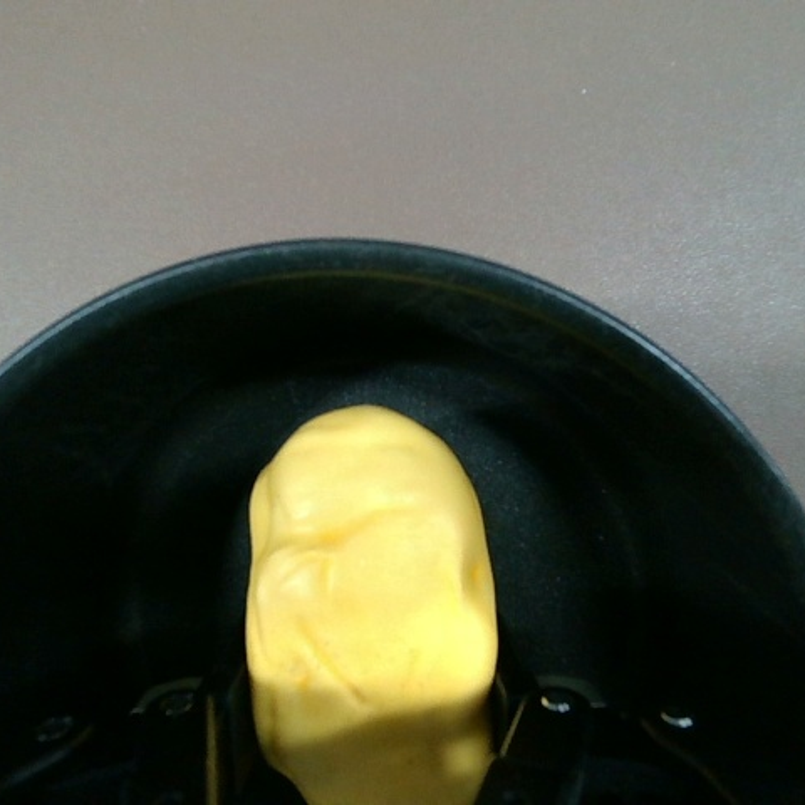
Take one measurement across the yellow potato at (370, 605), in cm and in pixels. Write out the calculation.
Actual size ≈ 4.6 cm
Edge pixels: (247, 605), (495, 605)
Size in pixels = 495 - 247 = 248 px
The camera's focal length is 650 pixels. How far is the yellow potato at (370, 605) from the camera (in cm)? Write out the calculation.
Depth = focal length * actual size / size in pixels = 650 * 4.6 / 248 = 12.1 cm
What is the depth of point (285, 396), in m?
0.182
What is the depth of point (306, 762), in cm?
11.5
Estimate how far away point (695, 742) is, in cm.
10.0
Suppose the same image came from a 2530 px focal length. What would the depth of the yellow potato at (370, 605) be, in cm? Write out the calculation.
Depth = focal length * actual size / size in pixels = 2530 * 4.6 / 248 = 46.9 cm
